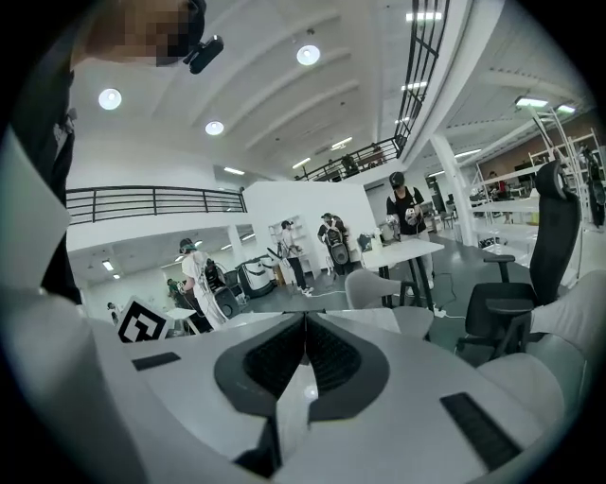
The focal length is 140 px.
Between point x=306, y=132 and point x=226, y=160, the more distant from the lens is point x=306, y=132.
The distance between the lens and point x=231, y=163 is 5.22 m.
From the look of it, point x=216, y=167 is 4.92 m from the camera.
The vector from point x=306, y=132 to point x=245, y=196 has a length of 4.33 m.
Measured in 3D, the distance from point x=231, y=163 to point x=174, y=198 is 3.05 m.
The photo places point x=314, y=178 at a depth of 5.82 m.
